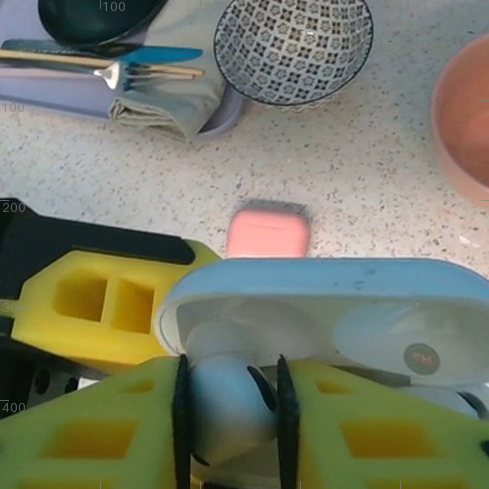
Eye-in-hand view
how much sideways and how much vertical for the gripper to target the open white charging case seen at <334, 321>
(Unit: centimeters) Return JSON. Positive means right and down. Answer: {"right_cm": 1.7, "down_cm": -1.2}
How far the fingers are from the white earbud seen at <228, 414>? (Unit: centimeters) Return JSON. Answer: {"result_cm": 0.9}
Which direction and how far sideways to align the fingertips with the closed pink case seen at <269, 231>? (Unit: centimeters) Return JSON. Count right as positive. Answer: {"right_cm": 2.8}
